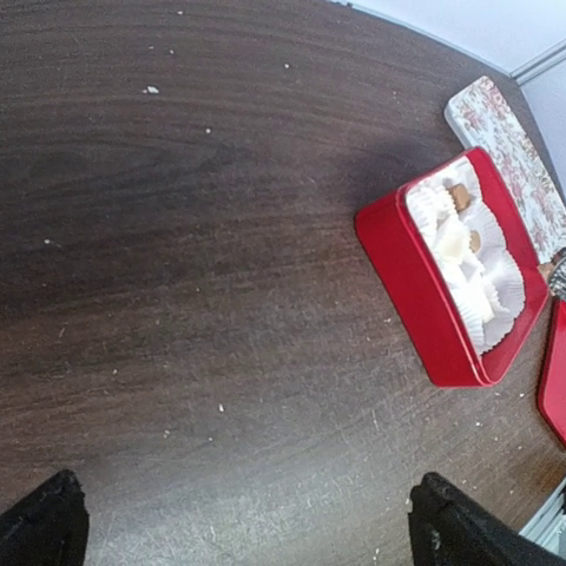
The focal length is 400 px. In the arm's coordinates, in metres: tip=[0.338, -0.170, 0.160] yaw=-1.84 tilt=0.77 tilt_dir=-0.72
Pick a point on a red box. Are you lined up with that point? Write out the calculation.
Red box: at (397, 252)
Spot straight below the gripper: (152, 437)
Gap right in the picture ≈ 0.173 m
Gap up in the picture ≈ 0.133 m
Picture right, in the arm's axes = (cos(yaw), sin(yaw)) = (cos(-1.84), sin(-1.84)) = (-0.266, -0.964)
Picture up, in the arm's axes = (-sin(yaw), cos(yaw)) = (0.964, -0.266)
Move = gap right × picture right + gap up × picture up = 0.173 × (-0.266, -0.964) + 0.133 × (0.964, -0.266) = (0.082, -0.202) m
New position = tip + move = (0.338, -0.170) + (0.082, -0.202) = (0.420, -0.372) m
Length of the move = √(0.082² + (-0.202)²) = 0.218 m
Lined up (within 0.02 m)? 0.218 ≥ 0.02, so no
